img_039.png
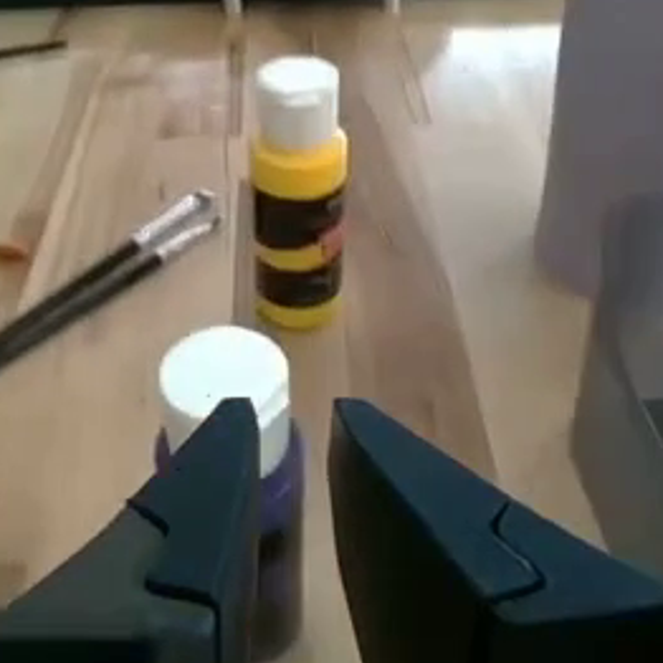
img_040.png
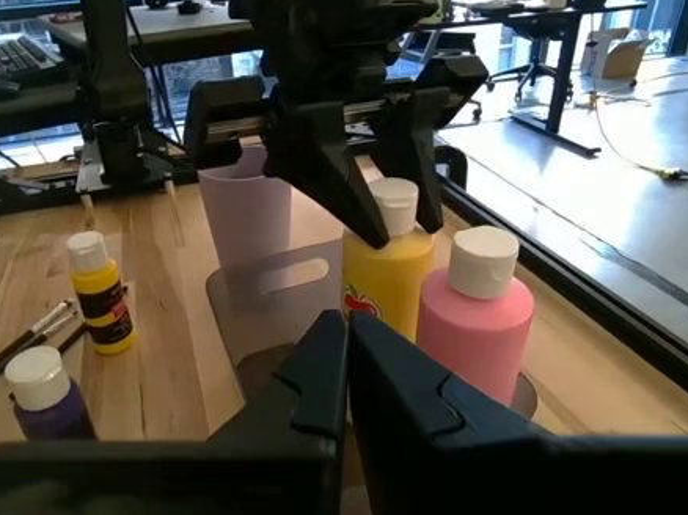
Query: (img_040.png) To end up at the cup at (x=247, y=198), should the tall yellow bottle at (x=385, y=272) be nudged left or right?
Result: left
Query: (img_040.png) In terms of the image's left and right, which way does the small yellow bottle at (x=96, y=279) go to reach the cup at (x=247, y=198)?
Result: right
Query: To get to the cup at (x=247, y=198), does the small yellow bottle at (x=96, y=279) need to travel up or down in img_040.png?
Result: up
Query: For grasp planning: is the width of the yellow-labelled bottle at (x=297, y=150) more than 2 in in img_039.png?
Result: no
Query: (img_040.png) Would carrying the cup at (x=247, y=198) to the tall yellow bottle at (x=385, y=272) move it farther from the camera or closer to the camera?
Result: closer
